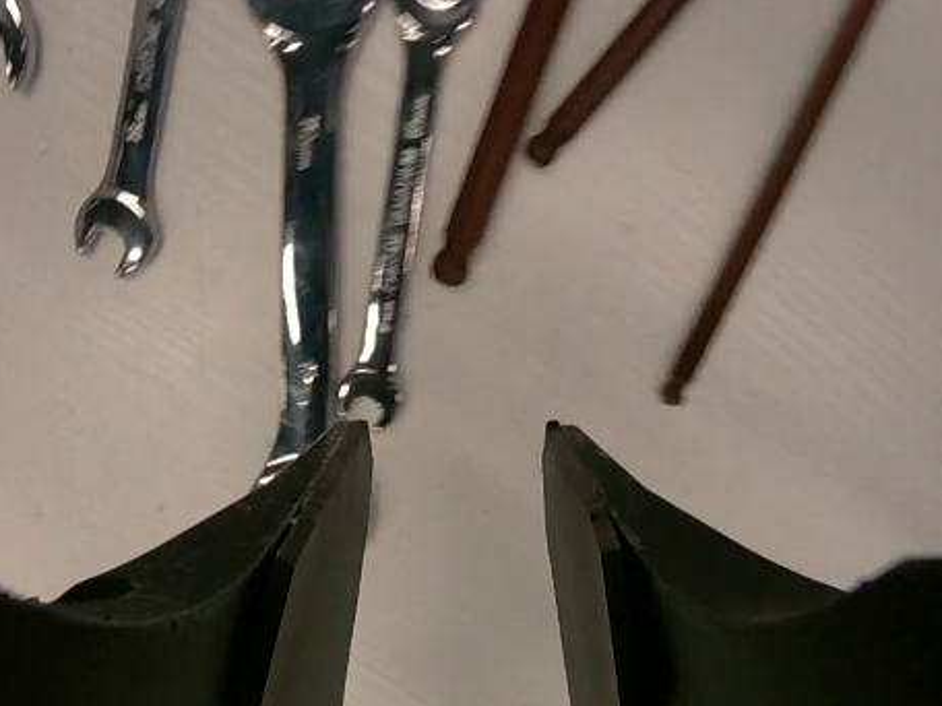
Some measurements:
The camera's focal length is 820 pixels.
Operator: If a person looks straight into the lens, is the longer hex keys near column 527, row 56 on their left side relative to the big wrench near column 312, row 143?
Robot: yes
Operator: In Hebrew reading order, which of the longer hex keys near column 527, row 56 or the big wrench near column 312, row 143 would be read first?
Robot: the longer hex keys
